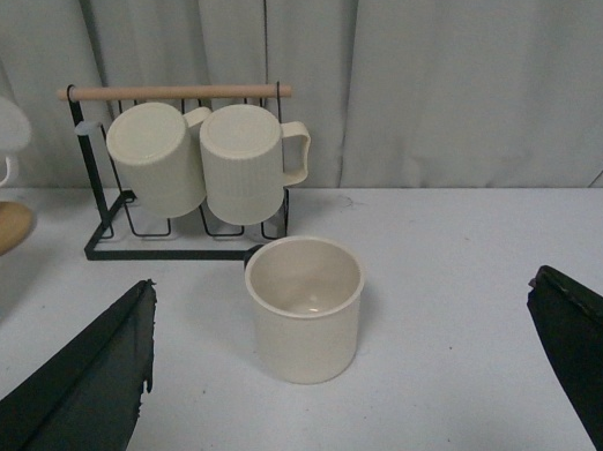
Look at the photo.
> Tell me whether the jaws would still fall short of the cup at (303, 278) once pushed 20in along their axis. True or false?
false
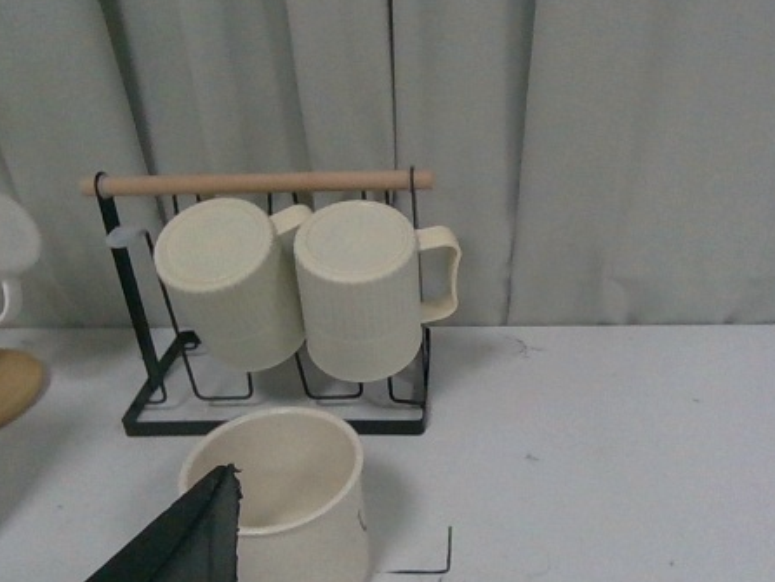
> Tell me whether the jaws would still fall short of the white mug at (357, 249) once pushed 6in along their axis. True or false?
true
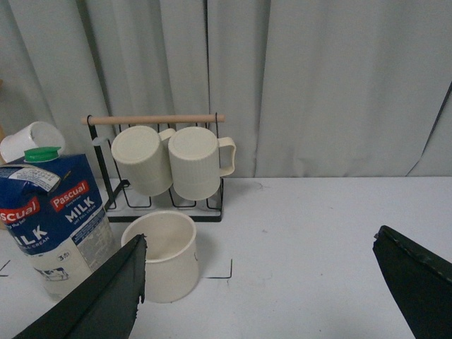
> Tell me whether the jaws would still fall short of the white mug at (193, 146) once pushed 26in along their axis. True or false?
false
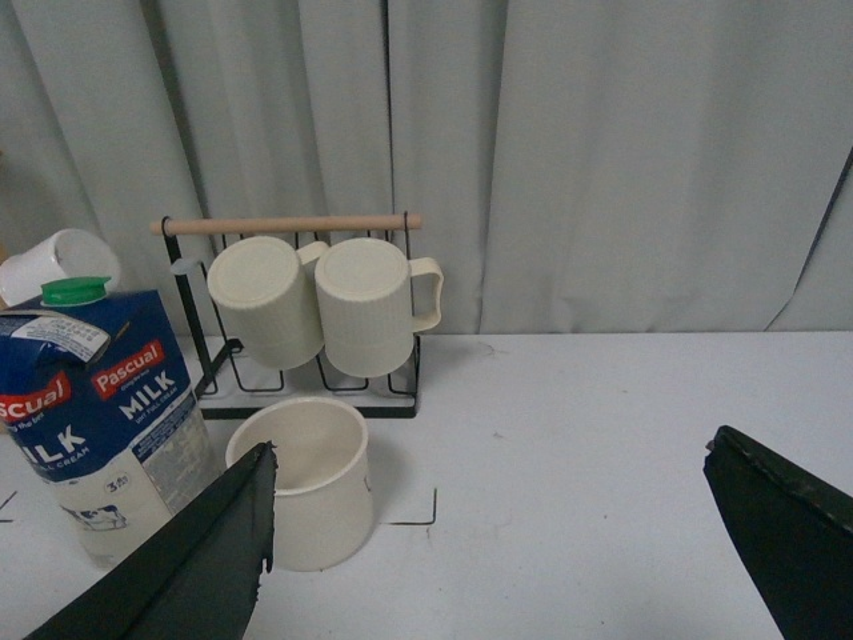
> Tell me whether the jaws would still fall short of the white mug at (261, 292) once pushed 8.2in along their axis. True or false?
true
